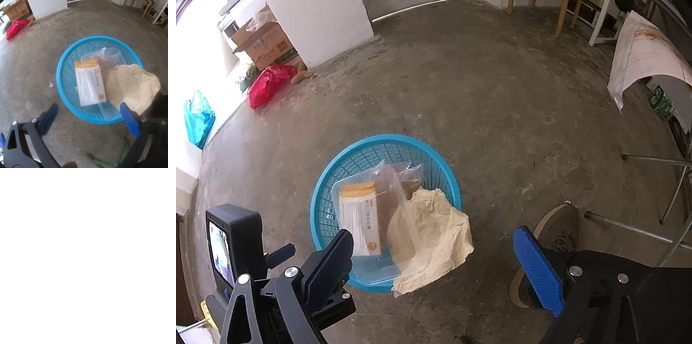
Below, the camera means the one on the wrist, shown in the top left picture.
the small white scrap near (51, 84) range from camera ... 16.0 inches
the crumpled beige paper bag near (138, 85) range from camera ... 7.4 inches
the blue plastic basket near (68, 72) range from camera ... 8.7 inches
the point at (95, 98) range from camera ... 8.1 inches
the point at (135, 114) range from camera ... 2.8 inches
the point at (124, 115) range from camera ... 3.5 inches
